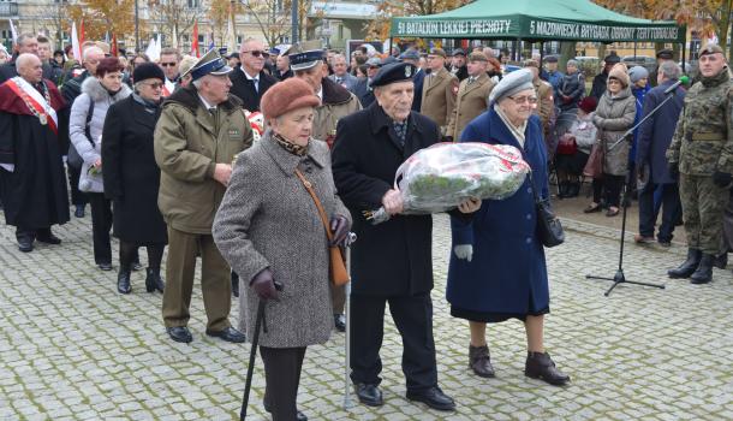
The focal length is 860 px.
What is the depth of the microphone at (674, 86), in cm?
783.4
